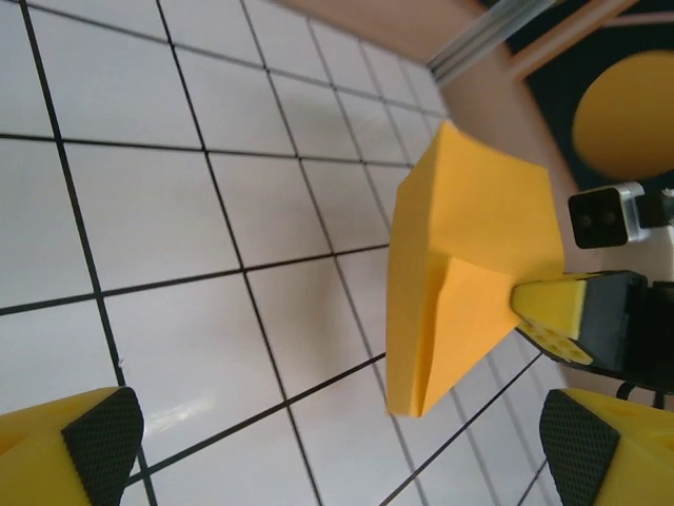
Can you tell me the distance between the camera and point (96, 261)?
0.789 ft

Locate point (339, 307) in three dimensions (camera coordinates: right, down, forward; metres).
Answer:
(0.004, 0.045, 0.362)

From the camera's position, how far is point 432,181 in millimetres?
263

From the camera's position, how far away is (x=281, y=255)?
1.111 ft

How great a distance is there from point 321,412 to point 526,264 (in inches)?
7.00

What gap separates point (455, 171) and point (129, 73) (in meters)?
0.244

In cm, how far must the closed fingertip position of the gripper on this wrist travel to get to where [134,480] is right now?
18.0

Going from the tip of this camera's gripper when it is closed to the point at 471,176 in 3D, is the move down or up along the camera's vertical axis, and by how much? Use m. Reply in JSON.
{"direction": "up", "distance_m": 0.085}

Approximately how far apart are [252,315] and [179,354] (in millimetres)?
60

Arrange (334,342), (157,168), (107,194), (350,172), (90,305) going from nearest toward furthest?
(90,305) < (107,194) < (157,168) < (334,342) < (350,172)

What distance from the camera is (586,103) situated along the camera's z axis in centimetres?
65.1

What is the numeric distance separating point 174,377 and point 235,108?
23.4 cm

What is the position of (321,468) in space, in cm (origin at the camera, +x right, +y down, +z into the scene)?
(-0.9, 15.0, 29.1)

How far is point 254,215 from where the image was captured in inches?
13.19

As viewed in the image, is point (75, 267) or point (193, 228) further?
point (193, 228)

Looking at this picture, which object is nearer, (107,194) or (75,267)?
(75,267)

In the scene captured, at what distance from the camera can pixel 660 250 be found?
0.271 meters

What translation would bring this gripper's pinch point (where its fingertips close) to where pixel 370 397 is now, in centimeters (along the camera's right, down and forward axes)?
(2.8, 8.4, 25.3)

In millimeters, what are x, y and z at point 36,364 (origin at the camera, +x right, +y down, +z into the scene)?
(-148, 54, 204)

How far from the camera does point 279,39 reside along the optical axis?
44.9cm

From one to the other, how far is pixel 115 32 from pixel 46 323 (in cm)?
22.3

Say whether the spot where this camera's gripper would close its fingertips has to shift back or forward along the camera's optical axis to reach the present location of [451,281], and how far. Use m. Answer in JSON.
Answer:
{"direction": "forward", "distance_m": 0.139}

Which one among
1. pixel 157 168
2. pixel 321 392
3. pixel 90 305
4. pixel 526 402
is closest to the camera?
pixel 90 305

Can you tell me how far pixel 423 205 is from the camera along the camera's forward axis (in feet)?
0.872

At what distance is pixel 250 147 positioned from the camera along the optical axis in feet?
1.179

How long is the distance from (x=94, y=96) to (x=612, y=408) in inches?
12.70

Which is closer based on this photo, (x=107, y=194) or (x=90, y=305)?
(x=90, y=305)
